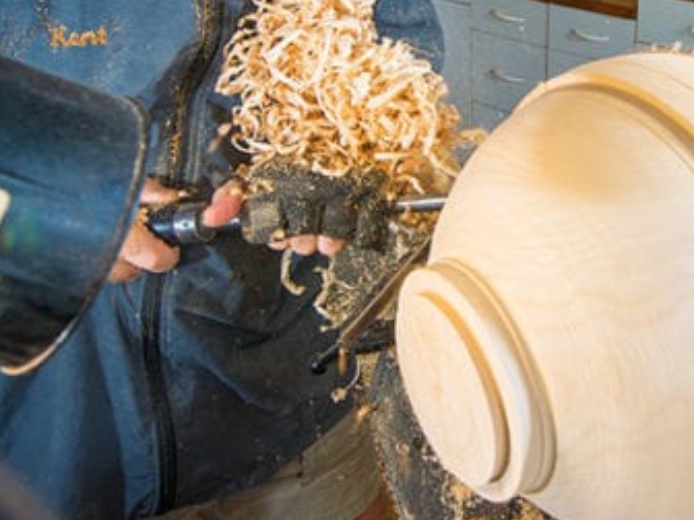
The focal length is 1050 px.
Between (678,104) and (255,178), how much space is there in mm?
619

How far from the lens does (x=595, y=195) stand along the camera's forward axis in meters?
0.66

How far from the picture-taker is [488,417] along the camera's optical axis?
683mm

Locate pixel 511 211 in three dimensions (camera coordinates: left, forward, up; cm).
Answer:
(-11, 70, 3)

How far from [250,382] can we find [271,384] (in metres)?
0.04

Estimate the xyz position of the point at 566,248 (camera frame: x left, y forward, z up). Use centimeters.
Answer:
(-14, 65, 1)

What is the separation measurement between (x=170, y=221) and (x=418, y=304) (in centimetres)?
56

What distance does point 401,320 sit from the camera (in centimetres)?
77

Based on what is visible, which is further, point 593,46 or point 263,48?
point 593,46

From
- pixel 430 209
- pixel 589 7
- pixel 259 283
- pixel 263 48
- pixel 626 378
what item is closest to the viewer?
pixel 626 378

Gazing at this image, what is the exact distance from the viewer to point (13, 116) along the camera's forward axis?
67cm

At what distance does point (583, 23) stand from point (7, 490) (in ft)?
10.9

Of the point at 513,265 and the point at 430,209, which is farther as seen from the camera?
the point at 430,209

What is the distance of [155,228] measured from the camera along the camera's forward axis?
1.24m

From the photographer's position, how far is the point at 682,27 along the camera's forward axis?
314 centimetres

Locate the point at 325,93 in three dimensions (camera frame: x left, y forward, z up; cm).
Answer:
(2, 123, 19)

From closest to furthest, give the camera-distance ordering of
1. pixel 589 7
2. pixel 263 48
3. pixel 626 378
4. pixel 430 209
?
pixel 626 378 < pixel 430 209 < pixel 263 48 < pixel 589 7

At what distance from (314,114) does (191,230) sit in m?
0.20

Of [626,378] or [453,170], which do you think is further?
[453,170]

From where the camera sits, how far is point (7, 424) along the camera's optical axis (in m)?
1.59

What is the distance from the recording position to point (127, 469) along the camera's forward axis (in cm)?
163

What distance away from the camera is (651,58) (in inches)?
29.1

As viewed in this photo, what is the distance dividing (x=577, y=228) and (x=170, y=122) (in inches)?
34.1
